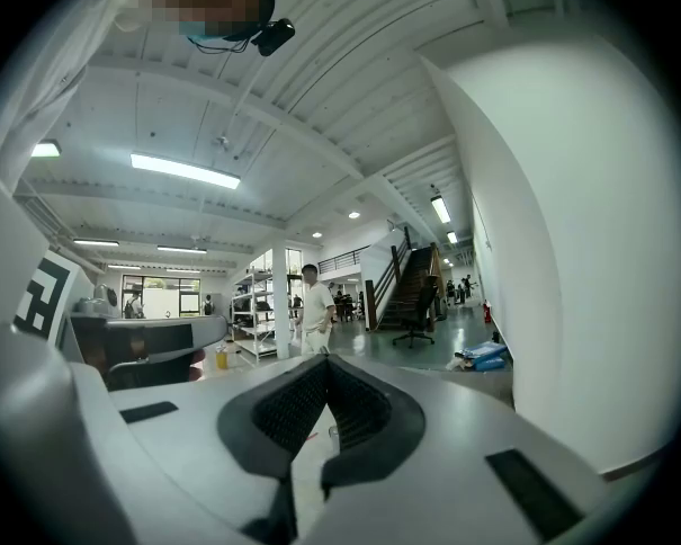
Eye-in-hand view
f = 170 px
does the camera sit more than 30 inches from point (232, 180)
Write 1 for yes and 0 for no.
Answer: 1
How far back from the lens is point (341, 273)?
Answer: 6.62 meters
